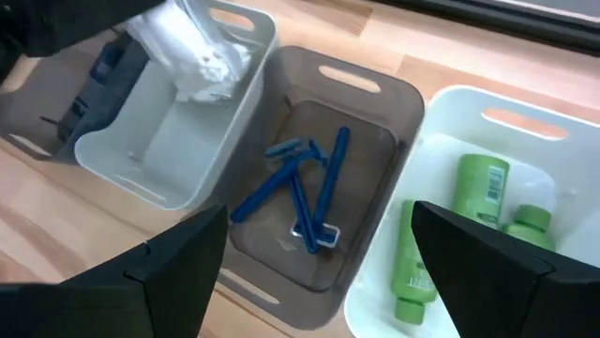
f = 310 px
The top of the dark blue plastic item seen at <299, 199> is 2.7 centimeters above the table.
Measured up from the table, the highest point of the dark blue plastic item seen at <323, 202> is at 2.1 centimeters.
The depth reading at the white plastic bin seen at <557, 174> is 25.6 centimeters.
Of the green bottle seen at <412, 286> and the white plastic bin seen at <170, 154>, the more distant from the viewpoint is the white plastic bin.
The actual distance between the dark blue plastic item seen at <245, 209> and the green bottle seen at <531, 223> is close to 24.5 centimeters.
